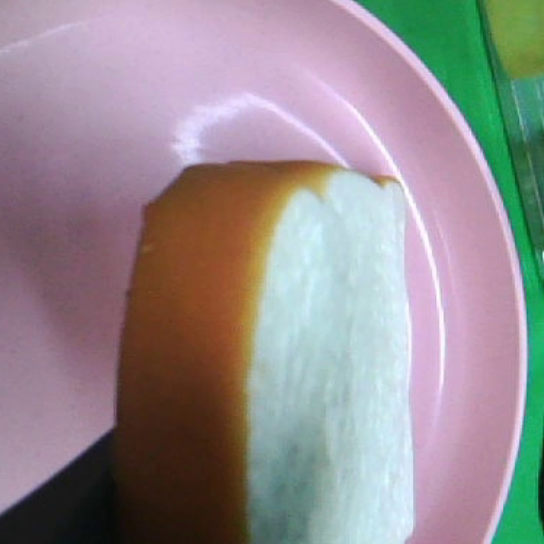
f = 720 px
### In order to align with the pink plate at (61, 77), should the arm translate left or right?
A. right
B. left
B

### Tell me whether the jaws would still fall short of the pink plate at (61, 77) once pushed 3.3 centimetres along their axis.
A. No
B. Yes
B

